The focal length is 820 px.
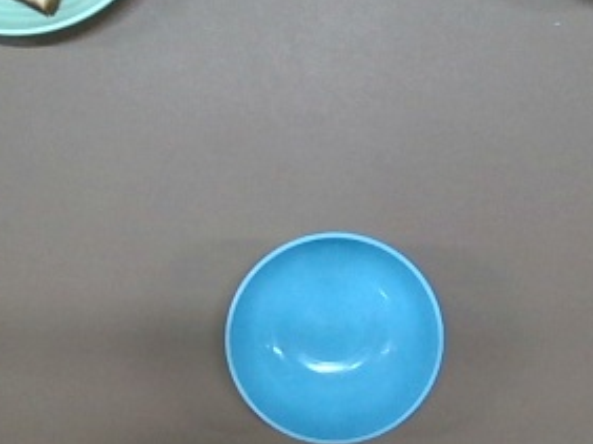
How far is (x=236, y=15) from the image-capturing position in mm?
535

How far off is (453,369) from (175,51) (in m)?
0.28

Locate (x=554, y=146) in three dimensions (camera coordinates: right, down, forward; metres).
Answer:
(0.169, -0.049, 0.546)

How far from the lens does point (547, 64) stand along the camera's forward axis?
541 mm

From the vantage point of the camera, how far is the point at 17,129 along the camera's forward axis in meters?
0.54

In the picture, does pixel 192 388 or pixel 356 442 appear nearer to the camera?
pixel 356 442

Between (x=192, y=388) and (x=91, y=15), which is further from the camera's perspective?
(x=192, y=388)

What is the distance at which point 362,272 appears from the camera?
1.779ft

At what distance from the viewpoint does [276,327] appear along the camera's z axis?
544mm

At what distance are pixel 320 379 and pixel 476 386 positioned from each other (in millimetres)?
109

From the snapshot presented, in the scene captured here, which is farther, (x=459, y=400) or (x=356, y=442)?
(x=459, y=400)

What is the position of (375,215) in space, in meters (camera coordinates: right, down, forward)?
(0.052, -0.003, 0.548)

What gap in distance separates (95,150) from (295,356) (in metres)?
0.19

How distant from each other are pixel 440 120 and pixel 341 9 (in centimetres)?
9.6

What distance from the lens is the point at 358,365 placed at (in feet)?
1.81

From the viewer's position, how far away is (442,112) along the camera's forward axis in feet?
1.78

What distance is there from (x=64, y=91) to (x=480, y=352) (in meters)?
0.33

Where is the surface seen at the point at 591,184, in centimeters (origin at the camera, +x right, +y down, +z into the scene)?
(19.5, -2.4, 54.8)

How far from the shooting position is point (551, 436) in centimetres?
56.3

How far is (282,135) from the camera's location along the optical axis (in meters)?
0.54

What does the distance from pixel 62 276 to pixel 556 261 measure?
0.33 m
